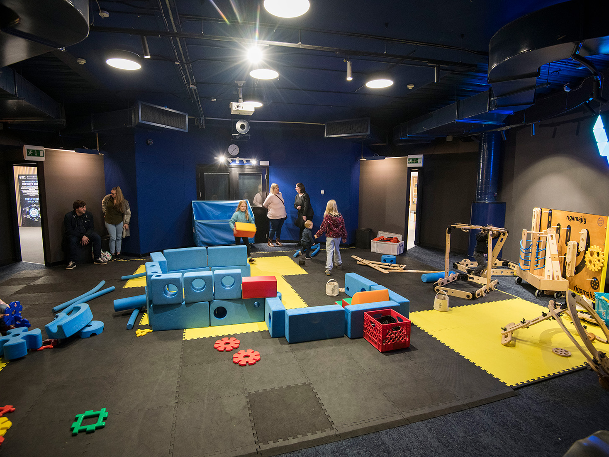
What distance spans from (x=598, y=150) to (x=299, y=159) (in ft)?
24.2

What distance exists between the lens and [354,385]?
3.39 meters

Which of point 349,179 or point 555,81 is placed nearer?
point 555,81

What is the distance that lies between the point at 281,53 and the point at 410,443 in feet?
17.6

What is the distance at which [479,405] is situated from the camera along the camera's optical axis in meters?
3.18

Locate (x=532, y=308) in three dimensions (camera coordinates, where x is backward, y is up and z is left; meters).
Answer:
(-5.76, -1.40, -4.00)

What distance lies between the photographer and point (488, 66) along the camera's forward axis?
564 cm

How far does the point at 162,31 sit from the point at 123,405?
4469mm

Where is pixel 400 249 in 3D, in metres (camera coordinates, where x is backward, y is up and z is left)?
(-9.77, -0.64, -2.88)

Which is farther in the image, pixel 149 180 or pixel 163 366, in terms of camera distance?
pixel 149 180

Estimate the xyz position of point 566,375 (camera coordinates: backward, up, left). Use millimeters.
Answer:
(-3750, -1678, -2982)

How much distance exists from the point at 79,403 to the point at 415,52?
21.4 feet

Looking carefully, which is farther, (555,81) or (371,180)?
(371,180)

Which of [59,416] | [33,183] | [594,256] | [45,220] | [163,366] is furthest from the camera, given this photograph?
[33,183]

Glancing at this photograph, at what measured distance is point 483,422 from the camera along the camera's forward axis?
296cm

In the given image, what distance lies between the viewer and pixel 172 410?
2.97 metres

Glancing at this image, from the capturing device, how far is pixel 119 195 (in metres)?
8.24

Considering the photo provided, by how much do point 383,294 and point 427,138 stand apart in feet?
20.8

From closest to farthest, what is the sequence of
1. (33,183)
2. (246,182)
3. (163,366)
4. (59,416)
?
(59,416)
(163,366)
(246,182)
(33,183)

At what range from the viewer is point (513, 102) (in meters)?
5.43

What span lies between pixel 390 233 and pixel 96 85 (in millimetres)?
8699

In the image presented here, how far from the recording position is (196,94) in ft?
23.5

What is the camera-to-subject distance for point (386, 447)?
264cm
